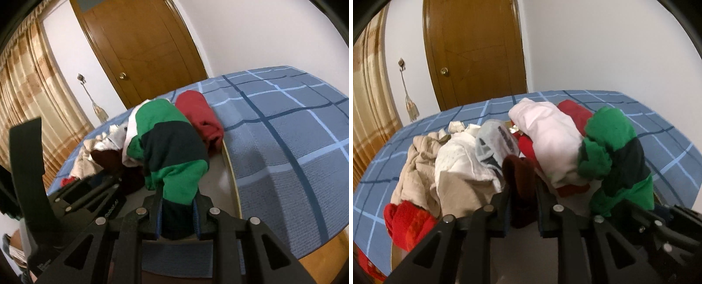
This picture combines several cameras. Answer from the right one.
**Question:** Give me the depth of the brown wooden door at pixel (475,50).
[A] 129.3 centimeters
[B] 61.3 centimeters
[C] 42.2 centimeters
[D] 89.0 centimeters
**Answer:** D

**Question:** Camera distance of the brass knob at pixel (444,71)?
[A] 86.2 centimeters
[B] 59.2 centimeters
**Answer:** A

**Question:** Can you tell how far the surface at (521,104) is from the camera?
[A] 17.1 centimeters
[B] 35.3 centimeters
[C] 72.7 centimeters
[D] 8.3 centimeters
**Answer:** A

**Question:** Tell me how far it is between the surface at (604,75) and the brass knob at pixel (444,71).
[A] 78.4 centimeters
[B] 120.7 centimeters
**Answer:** B

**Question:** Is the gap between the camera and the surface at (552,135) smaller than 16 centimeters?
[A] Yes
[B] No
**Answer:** A

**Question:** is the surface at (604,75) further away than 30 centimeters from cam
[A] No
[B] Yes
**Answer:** B

